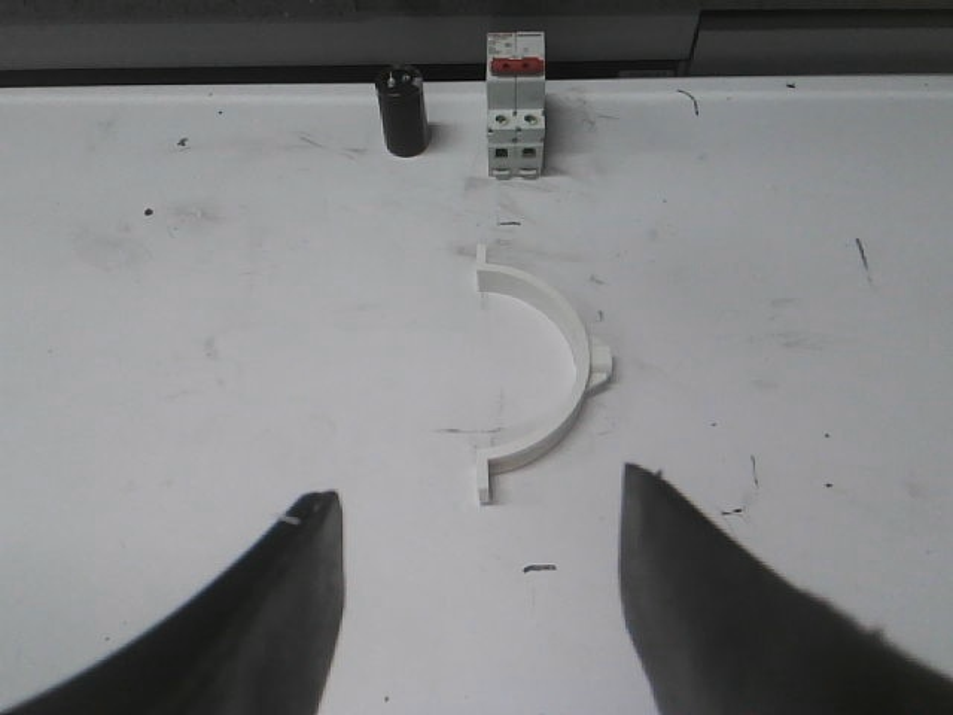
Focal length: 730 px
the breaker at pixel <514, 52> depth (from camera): 44 centimeters
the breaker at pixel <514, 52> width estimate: 3 centimeters
